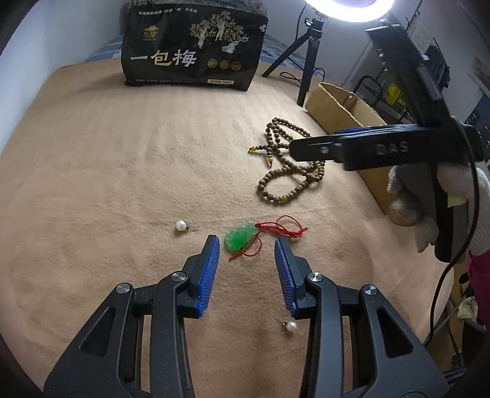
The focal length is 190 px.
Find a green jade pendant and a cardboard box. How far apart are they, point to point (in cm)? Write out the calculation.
Green jade pendant: at (237, 238), depth ≈ 15.5 cm
Cardboard box: at (337, 109), depth ≈ 25.8 cm
Offset across the image ≈ 23.2 cm
Depth offset = 25.8 − 15.5 = 10.3 cm
Straight-line distance = √(offset across the image² + depth offset²) = √(23.2² + 10.3²) = 25.4 cm
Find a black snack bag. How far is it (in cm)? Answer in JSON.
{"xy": [171, 43], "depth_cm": 21.4}
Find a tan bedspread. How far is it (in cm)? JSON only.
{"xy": [104, 162], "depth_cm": 15.7}
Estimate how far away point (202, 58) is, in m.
0.25
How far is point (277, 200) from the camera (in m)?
0.19
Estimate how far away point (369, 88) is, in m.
1.51
